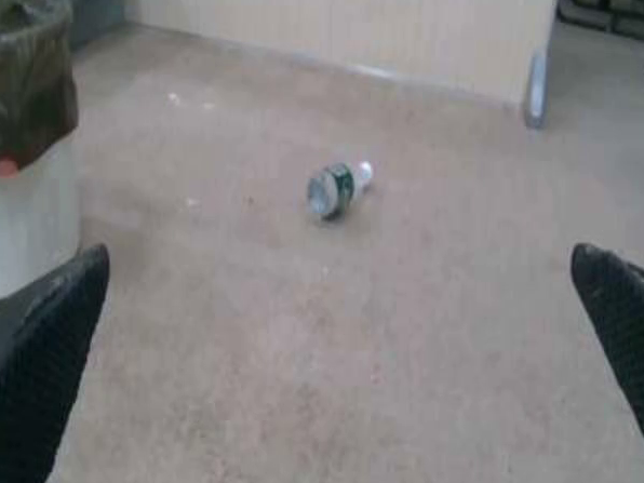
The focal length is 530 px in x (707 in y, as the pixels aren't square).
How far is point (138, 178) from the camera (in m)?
0.958
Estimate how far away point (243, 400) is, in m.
0.581
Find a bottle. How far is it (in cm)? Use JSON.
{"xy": [337, 184], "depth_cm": 86.9}
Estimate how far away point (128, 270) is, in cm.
75.7
